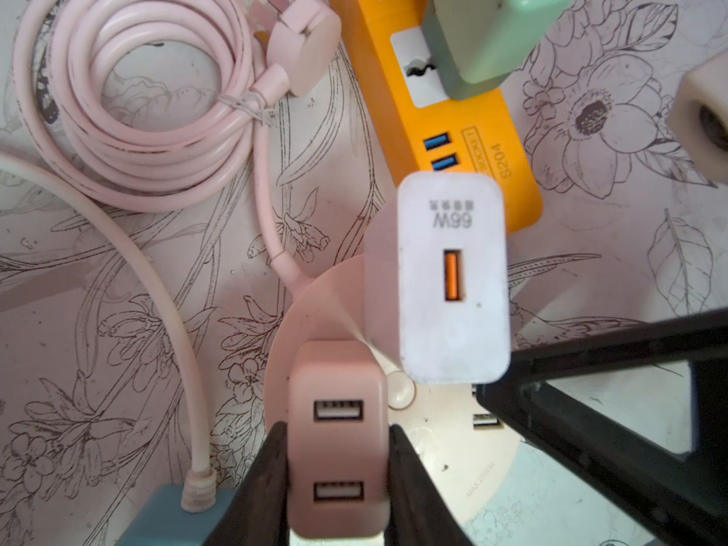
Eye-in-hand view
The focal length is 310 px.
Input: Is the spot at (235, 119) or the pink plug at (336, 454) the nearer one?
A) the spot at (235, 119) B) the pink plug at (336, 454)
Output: B) the pink plug at (336, 454)
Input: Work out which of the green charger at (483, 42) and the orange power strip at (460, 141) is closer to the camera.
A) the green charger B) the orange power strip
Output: A) the green charger
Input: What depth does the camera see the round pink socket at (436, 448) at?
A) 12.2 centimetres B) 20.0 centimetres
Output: A) 12.2 centimetres
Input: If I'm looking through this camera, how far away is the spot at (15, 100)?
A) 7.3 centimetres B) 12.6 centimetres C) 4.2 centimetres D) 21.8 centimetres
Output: B) 12.6 centimetres
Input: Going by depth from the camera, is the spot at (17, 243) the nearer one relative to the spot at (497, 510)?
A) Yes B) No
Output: A) Yes
